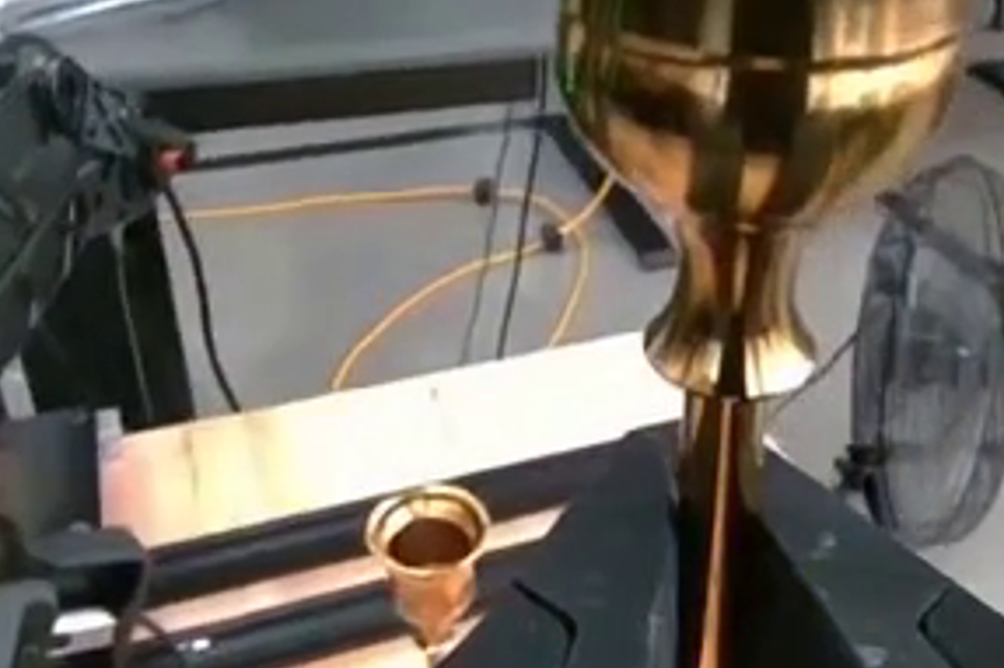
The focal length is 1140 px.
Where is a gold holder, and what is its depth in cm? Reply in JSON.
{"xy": [428, 522], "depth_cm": 31.8}
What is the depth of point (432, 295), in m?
2.306
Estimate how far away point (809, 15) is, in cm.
7.3
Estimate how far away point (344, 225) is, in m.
2.528
